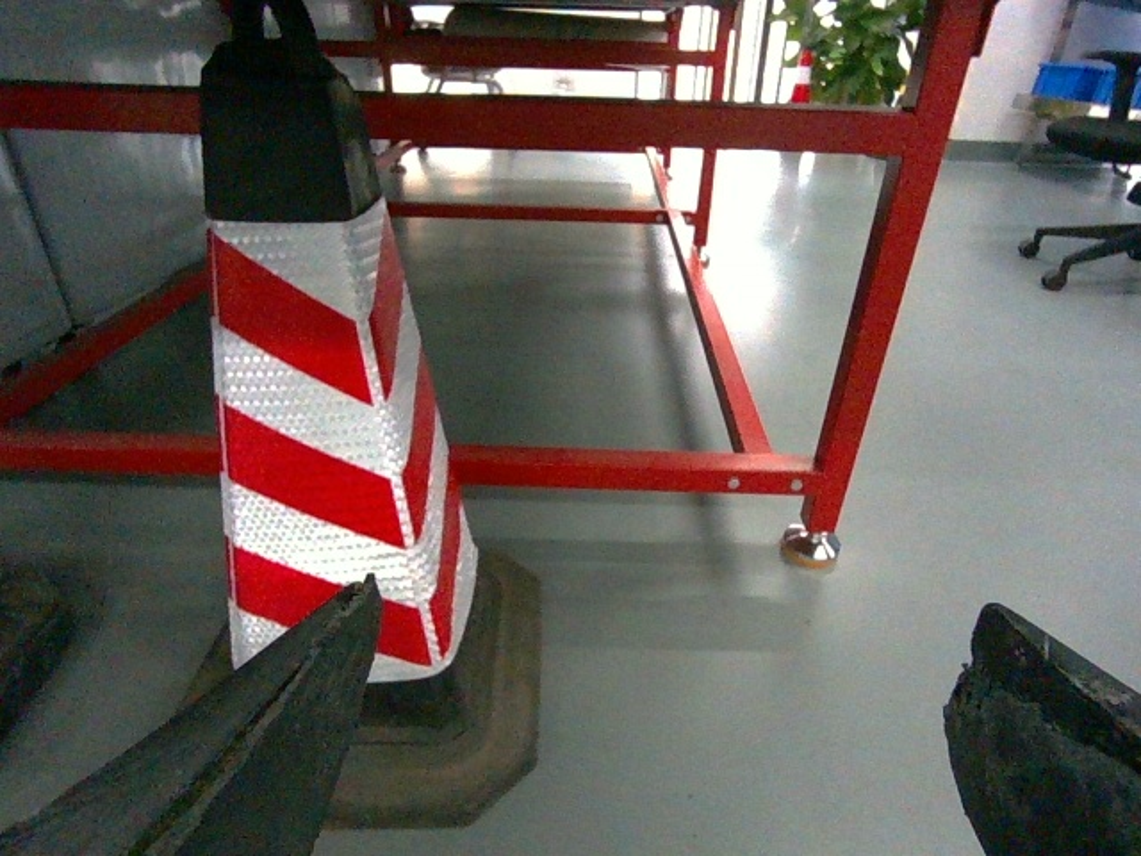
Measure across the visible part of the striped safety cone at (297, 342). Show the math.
Actual span ≈ 16.2 cm
Endpoints: (215, 347), (417, 335)
Apparent span = √((417 - 215)² + (347 - 335)²) = 202 px
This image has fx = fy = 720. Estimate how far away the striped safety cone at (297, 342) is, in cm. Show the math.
Distance = focal length · actual span / apparent span = 720 · 16.2 / 202 = 57.7 cm
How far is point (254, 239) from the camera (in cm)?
50.0
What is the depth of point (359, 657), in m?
0.098
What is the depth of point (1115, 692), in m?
0.077
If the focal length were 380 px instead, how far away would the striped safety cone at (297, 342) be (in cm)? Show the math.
Distance = focal length · actual span / apparent span = 380 · 16.2 / 202 = 30.5 cm
